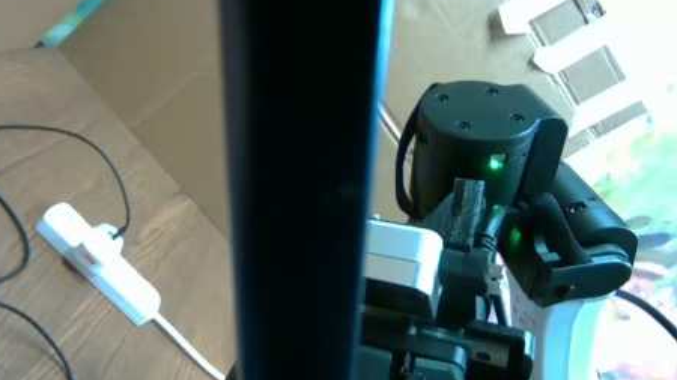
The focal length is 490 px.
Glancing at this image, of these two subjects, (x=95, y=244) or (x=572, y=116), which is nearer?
(x=95, y=244)

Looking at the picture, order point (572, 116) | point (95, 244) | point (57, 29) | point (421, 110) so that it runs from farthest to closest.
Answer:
point (572, 116) > point (57, 29) > point (95, 244) > point (421, 110)

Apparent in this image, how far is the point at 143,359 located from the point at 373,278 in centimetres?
58.7

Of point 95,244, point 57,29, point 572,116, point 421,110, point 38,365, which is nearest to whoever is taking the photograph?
point 421,110

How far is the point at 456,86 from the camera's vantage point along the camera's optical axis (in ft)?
0.88

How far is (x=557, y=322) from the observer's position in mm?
359

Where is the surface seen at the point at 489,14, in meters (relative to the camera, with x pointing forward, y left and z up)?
(0.942, -0.278, 0.328)

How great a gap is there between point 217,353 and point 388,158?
510mm

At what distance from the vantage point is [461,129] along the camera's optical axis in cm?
24.0

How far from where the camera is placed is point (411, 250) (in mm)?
178

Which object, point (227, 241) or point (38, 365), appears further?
point (227, 241)

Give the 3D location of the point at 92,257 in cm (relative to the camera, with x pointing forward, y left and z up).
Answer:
(61.2, 32.3, -8.9)

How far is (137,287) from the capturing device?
0.68 meters

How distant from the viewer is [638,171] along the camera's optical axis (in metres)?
1.06

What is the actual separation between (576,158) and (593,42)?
0.744ft

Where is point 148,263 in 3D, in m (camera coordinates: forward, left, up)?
(0.778, 0.314, -0.121)

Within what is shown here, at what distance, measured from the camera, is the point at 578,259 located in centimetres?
28.6

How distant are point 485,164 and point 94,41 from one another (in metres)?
0.93

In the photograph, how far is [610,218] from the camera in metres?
0.29

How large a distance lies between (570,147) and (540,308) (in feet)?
2.57

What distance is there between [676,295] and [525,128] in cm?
116.4

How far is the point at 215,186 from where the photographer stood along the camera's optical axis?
3.386ft

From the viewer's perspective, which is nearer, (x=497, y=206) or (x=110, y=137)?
(x=497, y=206)
